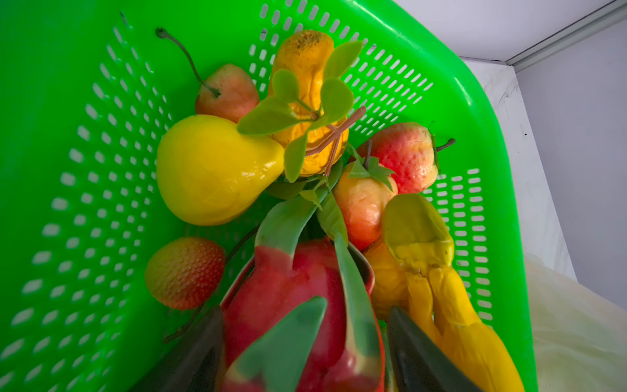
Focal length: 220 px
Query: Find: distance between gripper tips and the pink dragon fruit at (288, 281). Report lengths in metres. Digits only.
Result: 0.017
